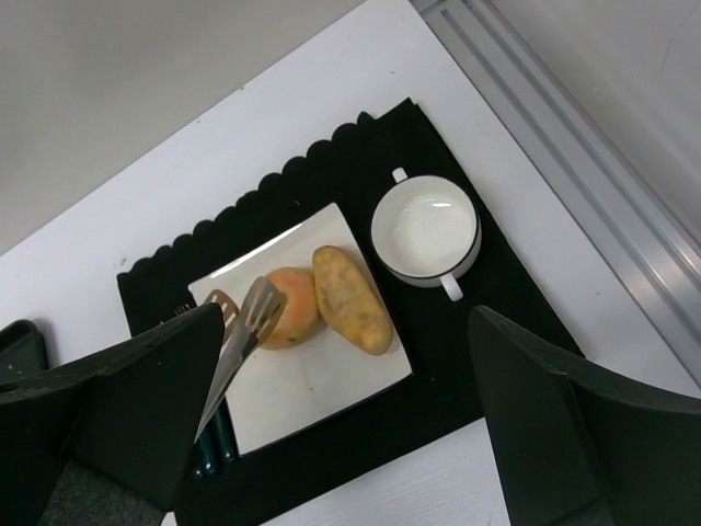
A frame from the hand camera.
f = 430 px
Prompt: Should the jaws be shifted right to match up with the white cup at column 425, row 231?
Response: Yes.

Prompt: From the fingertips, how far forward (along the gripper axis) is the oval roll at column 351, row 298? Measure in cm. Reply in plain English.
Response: Moving straight along its axis, the tool tip reaches the level of the oval roll at column 351, row 298 after 16.3 centimetres.

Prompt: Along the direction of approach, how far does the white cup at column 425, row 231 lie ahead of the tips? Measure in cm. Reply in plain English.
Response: Along the tool axis, the white cup at column 425, row 231 sits beyond the tool tip by 23.3 centimetres.

